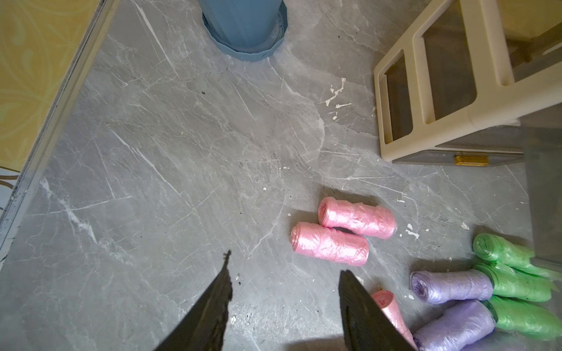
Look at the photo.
Left or right: where is the green roll at <516, 310> relative to the jaws?
a: left b: right
=> b
Horizontal alignment with the pink roll at <319, 242> requires moving which way, left or right?
a: left b: right
=> b
what's the forward distance to the pink roll at <319, 242> from the fingertips along the tool axis
a: 34 cm b: 12 cm c: 20 cm d: 7 cm
=> b
Tell me the along-axis distance from the gripper's tips to the green roll at <516, 310>.
a: 5 cm b: 10 cm c: 21 cm d: 45 cm
=> b
Please tell me if, in the camera image, the end effector must shift up or down to be aimed at the green roll at <516, 310>.
a: up b: down
=> b
